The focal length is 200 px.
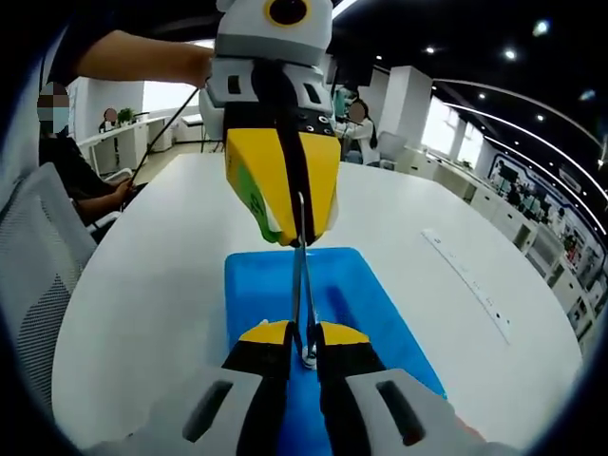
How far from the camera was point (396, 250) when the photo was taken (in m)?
0.29

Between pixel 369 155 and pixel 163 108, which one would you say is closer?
pixel 369 155

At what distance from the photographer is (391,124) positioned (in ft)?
10.87

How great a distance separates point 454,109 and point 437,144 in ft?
4.38

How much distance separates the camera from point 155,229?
233mm

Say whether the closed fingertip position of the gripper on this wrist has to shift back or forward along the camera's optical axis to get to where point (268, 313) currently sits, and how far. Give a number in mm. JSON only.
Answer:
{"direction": "forward", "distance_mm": 46}

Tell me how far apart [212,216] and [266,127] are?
241mm

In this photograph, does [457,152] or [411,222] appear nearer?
[411,222]

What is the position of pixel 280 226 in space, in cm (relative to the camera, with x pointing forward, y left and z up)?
(7.7, 1.0, 0.2)

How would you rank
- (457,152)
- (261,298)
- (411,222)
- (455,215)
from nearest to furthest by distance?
1. (261,298)
2. (411,222)
3. (455,215)
4. (457,152)

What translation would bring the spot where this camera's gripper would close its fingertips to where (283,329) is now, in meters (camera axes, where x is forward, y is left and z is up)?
(-0.033, 0.015, 0.013)

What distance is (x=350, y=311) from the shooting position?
0.18 m

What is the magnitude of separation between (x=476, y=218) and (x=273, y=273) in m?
0.80

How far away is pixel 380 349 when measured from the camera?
0.14 meters

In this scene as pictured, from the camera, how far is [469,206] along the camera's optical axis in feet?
2.27

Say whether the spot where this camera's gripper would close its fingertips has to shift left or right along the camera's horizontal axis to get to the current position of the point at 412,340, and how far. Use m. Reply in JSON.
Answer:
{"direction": "right", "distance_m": 0.072}

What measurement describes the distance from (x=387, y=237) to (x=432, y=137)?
204.94 inches

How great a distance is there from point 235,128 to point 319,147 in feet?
0.13

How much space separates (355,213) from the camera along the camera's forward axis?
0.37m

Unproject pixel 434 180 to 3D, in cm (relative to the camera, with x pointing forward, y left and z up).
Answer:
(246.6, -191.3, 77.8)

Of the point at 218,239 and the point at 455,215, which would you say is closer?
the point at 218,239

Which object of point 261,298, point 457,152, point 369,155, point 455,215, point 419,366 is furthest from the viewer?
point 457,152

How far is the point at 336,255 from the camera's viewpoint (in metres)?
0.19

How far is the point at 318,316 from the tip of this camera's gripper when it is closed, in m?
0.06

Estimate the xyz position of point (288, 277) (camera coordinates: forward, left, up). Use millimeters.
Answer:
(182, 16, -42)

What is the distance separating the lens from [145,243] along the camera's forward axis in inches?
8.09

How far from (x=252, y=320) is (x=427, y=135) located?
5.29 metres
